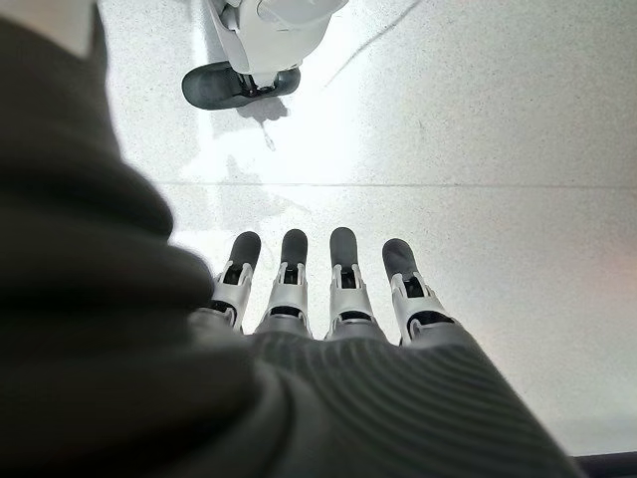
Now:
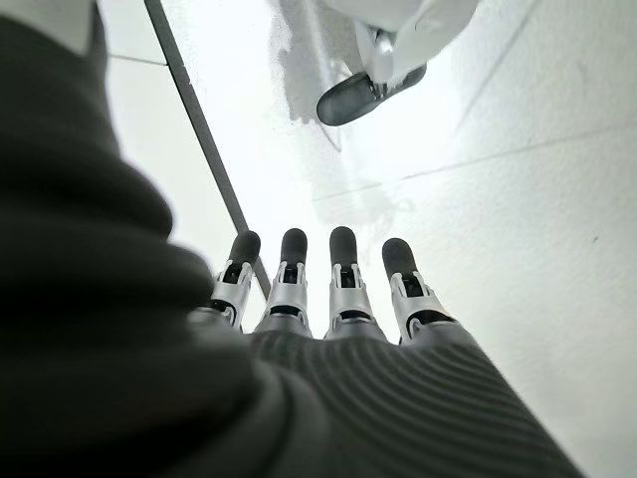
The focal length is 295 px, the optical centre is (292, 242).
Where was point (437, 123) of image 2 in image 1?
[301, 140]
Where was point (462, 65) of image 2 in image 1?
[330, 91]
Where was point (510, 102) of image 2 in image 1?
[363, 139]
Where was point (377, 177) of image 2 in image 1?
[238, 177]
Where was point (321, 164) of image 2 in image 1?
[180, 146]
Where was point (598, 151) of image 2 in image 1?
[419, 201]
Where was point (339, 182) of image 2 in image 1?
[198, 171]
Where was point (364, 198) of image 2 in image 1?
[222, 195]
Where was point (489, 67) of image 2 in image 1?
[352, 101]
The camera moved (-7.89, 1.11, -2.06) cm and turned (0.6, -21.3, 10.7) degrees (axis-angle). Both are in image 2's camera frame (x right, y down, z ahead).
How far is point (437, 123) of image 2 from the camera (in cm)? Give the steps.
Same point in image 1: (301, 140)
Lens distortion: small
Without the rotation = (301, 140) rotated by (-0.6, 21.3, -10.7) degrees = (395, 126)
Disparity in x = 395 - 437 = -42 px
Pixels from centre = 395 - 292 = 103 px
Depth = (focal length * move right - pixels from centre * move ahead) / disparity = (295 * (-7.89) - 103 * (-2.06)) / (-42) = (-2327.55 - (-212.18)) / (-42) = -2115.37 / (-42) = 50.4 cm
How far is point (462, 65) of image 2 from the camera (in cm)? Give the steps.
Same point in image 1: (330, 91)
Lens distortion: small
Without the rotation = (330, 91) rotated by (-0.6, 21.3, -10.7) degrees = (418, 63)
Disparity in x = 418 - 462 = -44 px
Pixels from centre = 418 - 292 = 126 px
Depth = (focal length * move right - pixels from centre * move ahead) / disparity = (295 * (-7.89) - 126 * (-2.06)) / (-44) = (-2327.55 - (-259.56)) / (-44) = -2067.99 / (-44) = 47.0 cm
